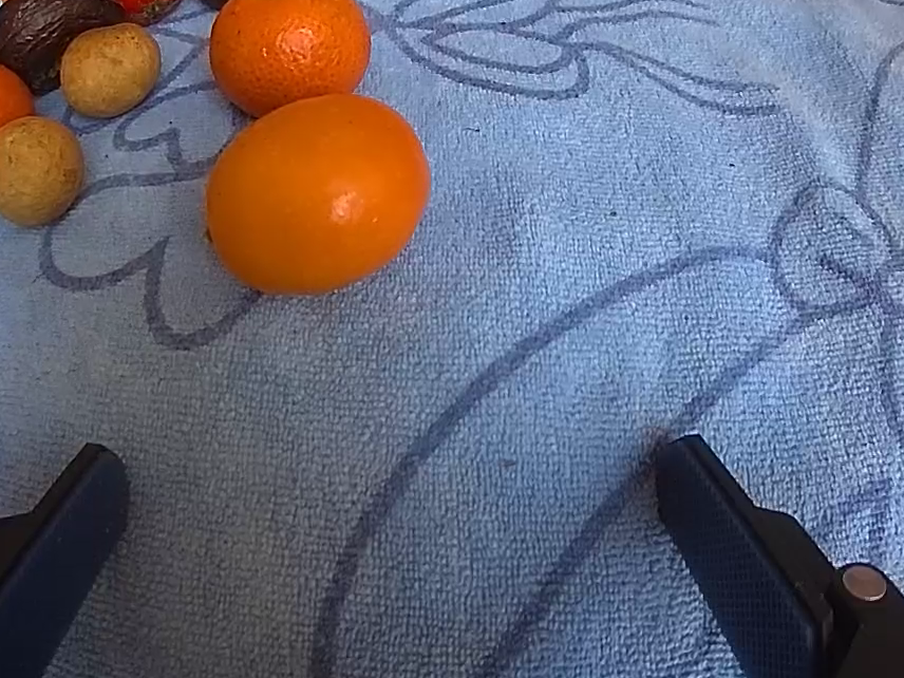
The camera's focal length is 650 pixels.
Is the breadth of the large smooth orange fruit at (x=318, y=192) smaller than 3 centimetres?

No

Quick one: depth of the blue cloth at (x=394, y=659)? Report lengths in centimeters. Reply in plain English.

Its depth is about 9.2 centimetres.

